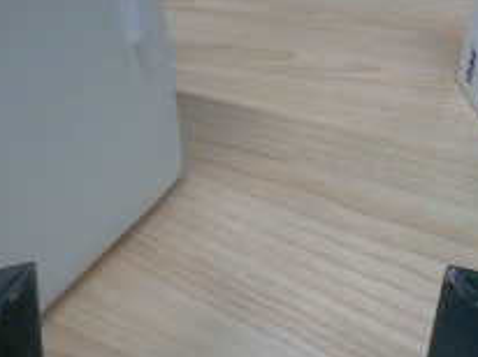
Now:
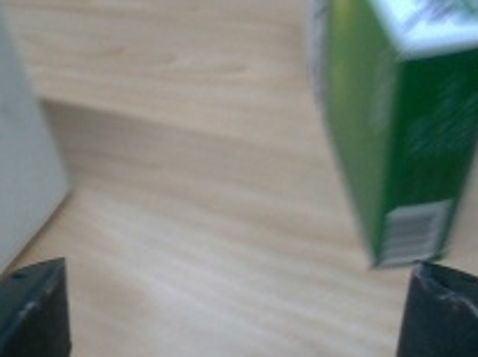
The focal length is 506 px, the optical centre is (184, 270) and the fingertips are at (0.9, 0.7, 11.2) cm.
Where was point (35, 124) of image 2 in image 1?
[167, 83]
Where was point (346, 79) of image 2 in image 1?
out of view
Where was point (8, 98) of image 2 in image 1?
[146, 39]
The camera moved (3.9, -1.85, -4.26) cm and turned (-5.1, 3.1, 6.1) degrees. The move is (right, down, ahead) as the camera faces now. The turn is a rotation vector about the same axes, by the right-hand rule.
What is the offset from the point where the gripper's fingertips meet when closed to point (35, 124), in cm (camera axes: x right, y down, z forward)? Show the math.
Same point in image 1: (167, 83)
Lens distortion: small
Without the rotation = (167, 83) rotated by (5.1, -3.1, -6.1) degrees = (115, 34)
Shift in y = 34 − 124 = -90 px
Pixels from centre = 34 − 270 = -236 px
Depth = (focal length × move down − pixels from centre × move ahead) / shift = (506 × (-1.85) − (-236) × (-4.26)) / (-90) = (-936.1 − 1005.36) / (-90) = -1941.46 / (-90) = 21.6 cm
Right of the camera = (x − centre x) × depth / focal length = (35 − 184) × 21.6 / 506 = -6.4 cm
Down from the camera = (y − centre y) × depth / focal length = (124 − 270) × 21.6 / 506 = -6.2 cm
Offset = (right, down, depth) − fingertips = (-6.4, -6.2, 21.6) − (0.9, 0.7, 11.2) = (-7.3, -6.9, 10.4) cm
Between the fingers? no
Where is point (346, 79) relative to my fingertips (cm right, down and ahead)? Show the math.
Same point in image 1: out of view, so can't triangulate
Depth by eye ≈ 18.8 cm
Right of the camera = (x − centre x) × depth / focal length = (346 − 184) × 18.8 / 506 = 6.0 cm
Down from the camera = (y − centre y) × depth / focal length = (79 − 270) × 18.8 / 506 = -7.1 cm
Offset = (right, down, depth) − fingertips = (6.0, -7.1, 18.8) − (0.9, 0.7, 11.2) = (5.1, -7.8, 7.6) cm
Between the fingers? no
